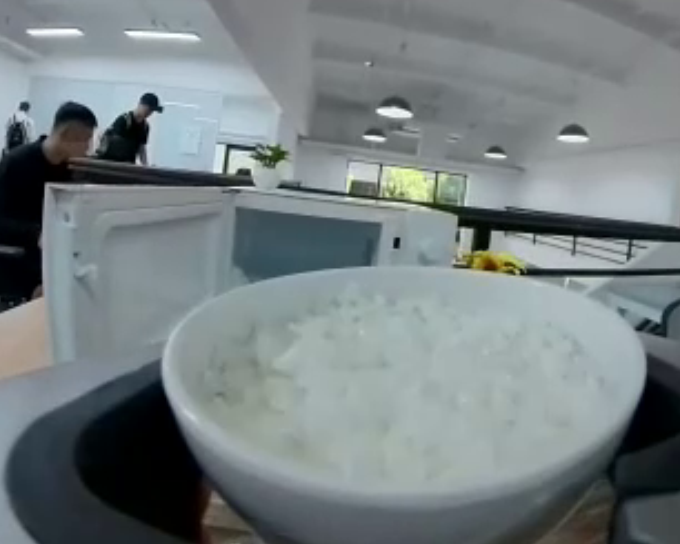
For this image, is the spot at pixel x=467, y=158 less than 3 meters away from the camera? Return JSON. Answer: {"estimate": false}
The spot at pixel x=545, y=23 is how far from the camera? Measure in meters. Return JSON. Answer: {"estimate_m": 2.953}
